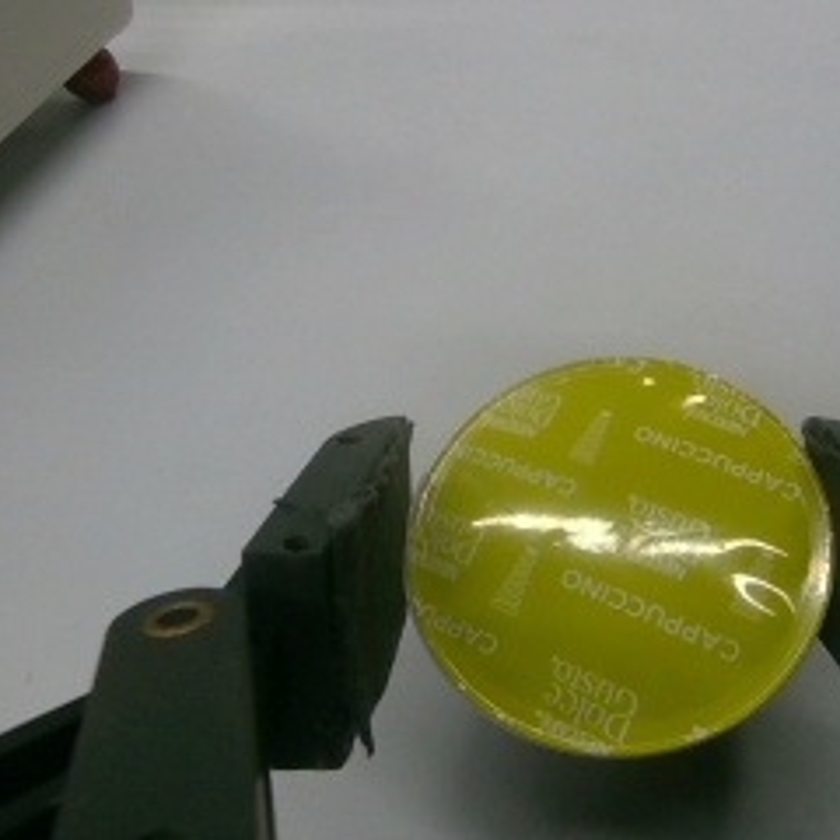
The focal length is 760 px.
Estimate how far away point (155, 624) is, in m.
0.065
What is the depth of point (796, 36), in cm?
23.2
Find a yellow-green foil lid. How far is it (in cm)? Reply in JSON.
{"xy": [621, 547], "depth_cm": 8.4}
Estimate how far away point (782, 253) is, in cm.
17.6
